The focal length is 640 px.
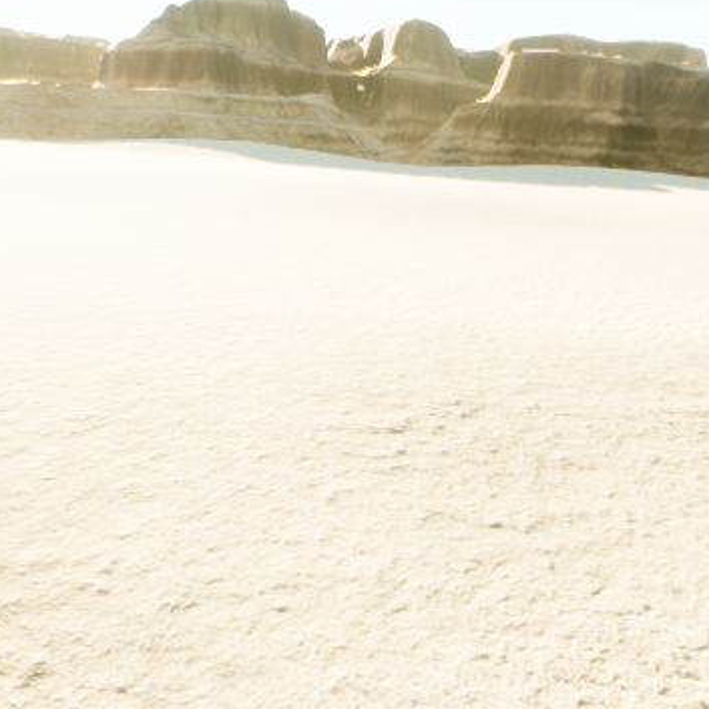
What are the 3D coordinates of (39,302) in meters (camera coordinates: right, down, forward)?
(-4.62, -0.77, 8.78)

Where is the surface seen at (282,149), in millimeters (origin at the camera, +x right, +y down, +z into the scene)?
(-9265, -25184, 78530)

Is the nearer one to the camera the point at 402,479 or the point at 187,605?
the point at 187,605

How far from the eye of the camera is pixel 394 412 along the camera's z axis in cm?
643

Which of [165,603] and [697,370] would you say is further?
[697,370]

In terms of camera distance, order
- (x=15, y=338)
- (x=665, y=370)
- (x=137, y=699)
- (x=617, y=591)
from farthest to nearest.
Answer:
1. (x=665, y=370)
2. (x=15, y=338)
3. (x=617, y=591)
4. (x=137, y=699)

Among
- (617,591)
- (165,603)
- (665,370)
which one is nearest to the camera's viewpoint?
(165,603)

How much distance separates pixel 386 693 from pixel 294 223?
18125 mm

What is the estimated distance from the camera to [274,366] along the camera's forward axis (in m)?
7.30

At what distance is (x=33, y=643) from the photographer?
2.98 m

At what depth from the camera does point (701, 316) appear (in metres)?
12.3

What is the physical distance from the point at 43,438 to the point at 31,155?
55114 mm

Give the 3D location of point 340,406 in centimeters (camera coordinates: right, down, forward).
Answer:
(-18, 51, 641)

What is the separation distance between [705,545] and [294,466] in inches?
114

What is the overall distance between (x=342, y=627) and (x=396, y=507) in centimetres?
136

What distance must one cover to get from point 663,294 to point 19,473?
13.0 m

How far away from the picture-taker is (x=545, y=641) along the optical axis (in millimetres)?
3651

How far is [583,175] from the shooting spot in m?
74.8

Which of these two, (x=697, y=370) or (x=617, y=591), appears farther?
(x=697, y=370)

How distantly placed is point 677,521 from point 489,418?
187 cm

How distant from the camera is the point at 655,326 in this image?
11204mm

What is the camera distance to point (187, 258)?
13117mm

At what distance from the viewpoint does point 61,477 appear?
445cm
